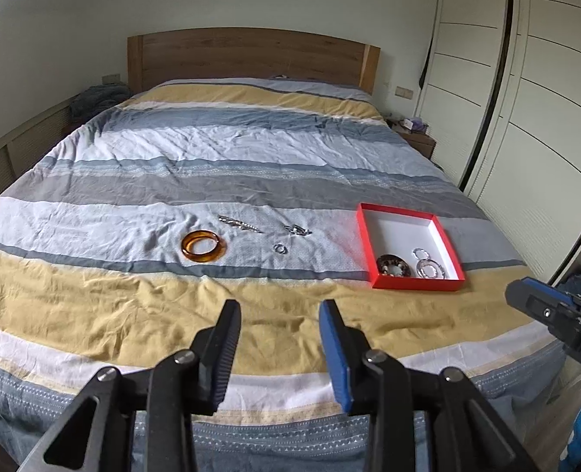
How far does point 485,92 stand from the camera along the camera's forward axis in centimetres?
118.0

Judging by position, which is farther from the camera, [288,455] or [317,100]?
[317,100]

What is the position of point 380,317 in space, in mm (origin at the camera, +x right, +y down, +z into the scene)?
(146, 131, 397)

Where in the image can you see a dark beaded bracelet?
(392,265)

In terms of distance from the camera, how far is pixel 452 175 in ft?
5.358

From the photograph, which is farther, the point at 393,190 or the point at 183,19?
the point at 183,19

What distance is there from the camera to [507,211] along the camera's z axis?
1.150 m

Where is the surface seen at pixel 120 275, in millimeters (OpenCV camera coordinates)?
(-291, 67, 387)

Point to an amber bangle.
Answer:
(203,245)

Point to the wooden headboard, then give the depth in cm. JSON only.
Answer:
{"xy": [253, 57], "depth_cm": 154.9}

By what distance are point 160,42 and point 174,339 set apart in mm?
1993

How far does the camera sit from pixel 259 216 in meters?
0.558

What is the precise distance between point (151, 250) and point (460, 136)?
193.9 centimetres

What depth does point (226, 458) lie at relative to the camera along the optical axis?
20.9cm

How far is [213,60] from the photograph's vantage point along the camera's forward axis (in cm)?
152.1

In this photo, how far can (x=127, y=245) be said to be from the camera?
0.438 metres

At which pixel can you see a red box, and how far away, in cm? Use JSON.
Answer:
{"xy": [363, 240], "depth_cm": 52.5}

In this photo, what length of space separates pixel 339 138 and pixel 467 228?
0.650 m

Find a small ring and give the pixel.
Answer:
[280,249]

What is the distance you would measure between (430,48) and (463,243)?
78.77 inches

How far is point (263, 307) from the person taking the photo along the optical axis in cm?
38.9

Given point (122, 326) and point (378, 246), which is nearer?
point (122, 326)
